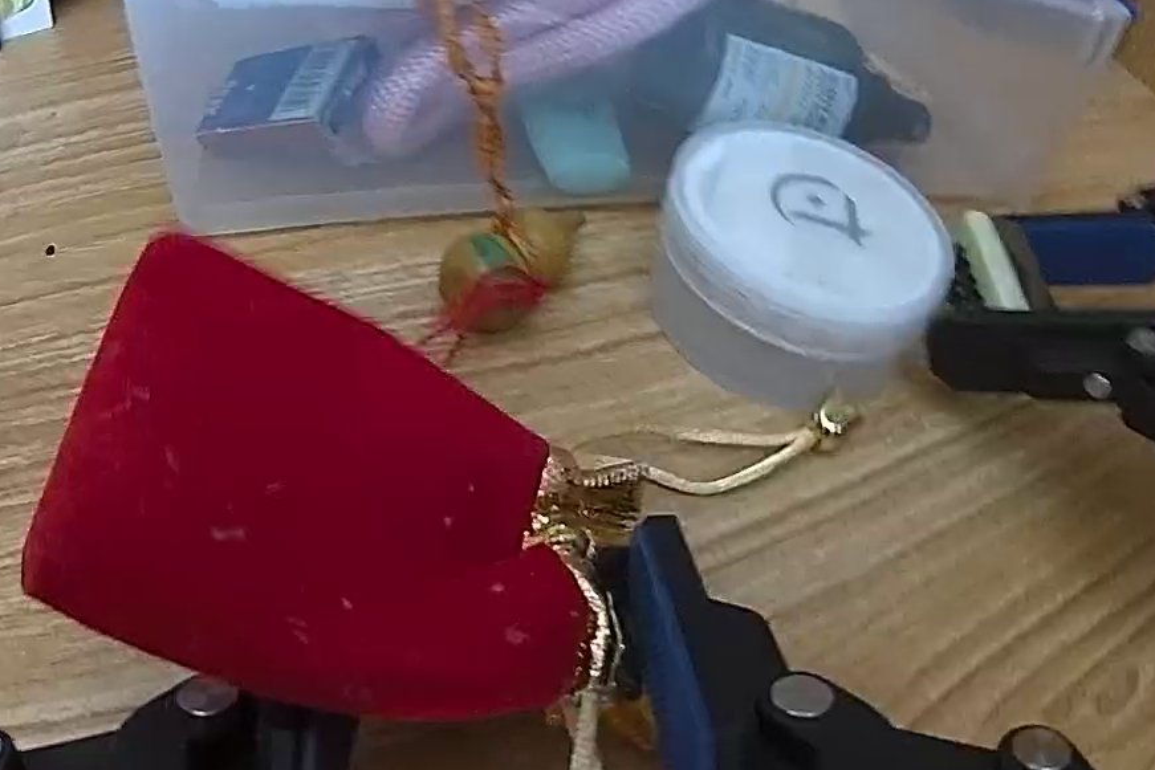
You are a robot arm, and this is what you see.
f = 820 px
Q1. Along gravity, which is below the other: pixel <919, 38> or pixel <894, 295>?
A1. pixel <894, 295>

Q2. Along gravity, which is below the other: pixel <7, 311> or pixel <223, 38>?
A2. pixel <7, 311>

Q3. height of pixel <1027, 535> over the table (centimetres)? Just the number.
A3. 0.0

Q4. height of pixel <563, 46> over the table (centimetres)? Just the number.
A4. 4.7

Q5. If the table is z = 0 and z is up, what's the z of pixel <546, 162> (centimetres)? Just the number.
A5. 1.5

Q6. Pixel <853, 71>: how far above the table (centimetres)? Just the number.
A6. 4.4

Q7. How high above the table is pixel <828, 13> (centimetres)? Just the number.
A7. 5.9

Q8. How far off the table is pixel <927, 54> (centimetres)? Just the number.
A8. 5.2

